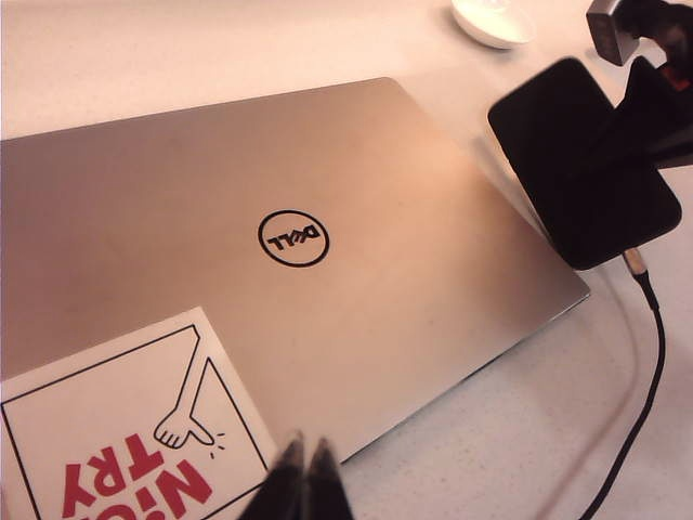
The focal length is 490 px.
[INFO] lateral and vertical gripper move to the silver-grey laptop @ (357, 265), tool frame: 0.9cm to the right and 5.7cm down.
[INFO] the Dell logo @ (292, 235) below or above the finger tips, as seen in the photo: Above.
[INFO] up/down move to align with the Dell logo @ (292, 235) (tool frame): 4.2cm down.
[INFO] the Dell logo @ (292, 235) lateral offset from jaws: 2.8cm to the left.
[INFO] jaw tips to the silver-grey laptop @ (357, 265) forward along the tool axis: 17.6cm.
